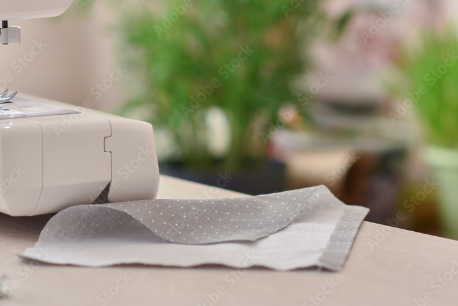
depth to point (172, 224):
647 mm
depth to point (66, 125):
662 mm
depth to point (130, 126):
685 mm
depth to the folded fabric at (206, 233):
647 mm
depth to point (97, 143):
672 mm
